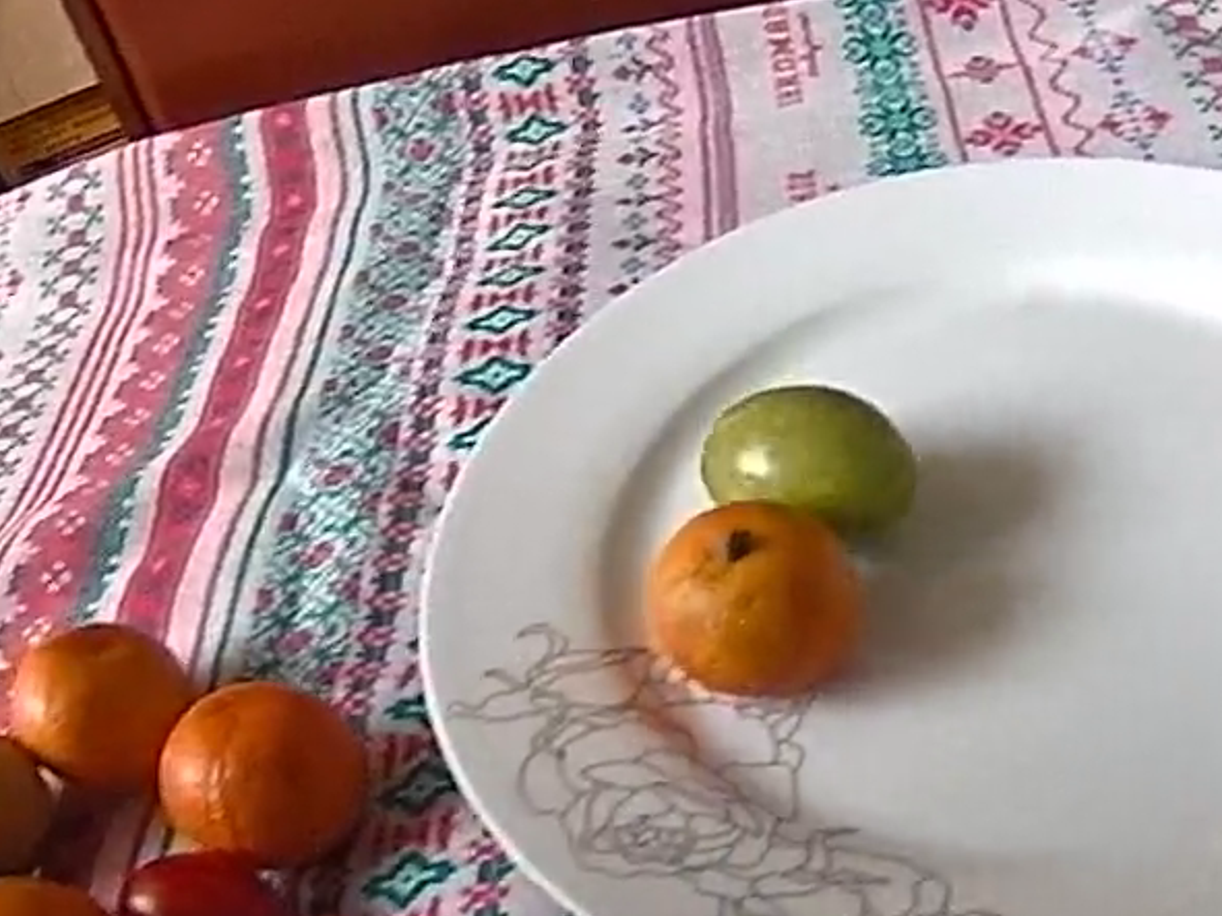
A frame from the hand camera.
estimated width of the orange fruit at pixel (749, 598)	3.3 cm
3D dist the orange fruit at pixel (749, 598) to the green fruit at pixel (807, 449)	3.5 cm
the orange fruit at pixel (749, 598) distance from viewpoint	22.4 cm
the green fruit at pixel (807, 449) camera distance	24.4 cm
